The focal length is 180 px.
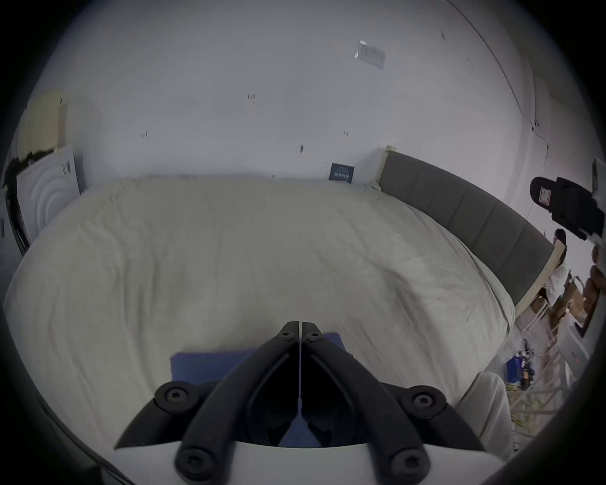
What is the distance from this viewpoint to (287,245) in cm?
44.5

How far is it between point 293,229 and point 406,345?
405mm

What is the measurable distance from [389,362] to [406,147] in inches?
58.87

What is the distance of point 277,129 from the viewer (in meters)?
0.896

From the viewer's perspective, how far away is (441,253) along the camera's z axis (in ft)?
1.805

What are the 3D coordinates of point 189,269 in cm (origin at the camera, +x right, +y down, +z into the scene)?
(-22.9, 5.2, 31.4)

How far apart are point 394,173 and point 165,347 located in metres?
1.287

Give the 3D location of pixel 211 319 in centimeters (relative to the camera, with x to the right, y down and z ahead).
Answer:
(-14.7, 12.1, 24.8)

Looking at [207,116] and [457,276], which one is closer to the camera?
[457,276]

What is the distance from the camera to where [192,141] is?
786 mm

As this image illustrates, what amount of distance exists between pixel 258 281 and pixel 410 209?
0.873 metres

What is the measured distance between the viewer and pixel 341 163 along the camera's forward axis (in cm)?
112.3

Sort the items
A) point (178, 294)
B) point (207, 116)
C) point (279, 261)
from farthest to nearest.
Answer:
1. point (207, 116)
2. point (279, 261)
3. point (178, 294)

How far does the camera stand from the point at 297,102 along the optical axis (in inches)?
32.42

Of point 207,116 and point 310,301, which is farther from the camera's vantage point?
point 207,116

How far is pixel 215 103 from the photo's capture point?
0.704 meters

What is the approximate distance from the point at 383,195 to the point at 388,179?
6.34 inches

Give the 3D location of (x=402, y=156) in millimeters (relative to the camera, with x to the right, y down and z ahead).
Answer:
(623, -549, 933)

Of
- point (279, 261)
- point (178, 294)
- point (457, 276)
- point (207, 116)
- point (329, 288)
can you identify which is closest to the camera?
point (178, 294)

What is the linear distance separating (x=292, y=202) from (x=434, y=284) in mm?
563

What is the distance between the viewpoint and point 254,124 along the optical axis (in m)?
0.841

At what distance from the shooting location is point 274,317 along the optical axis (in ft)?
0.919
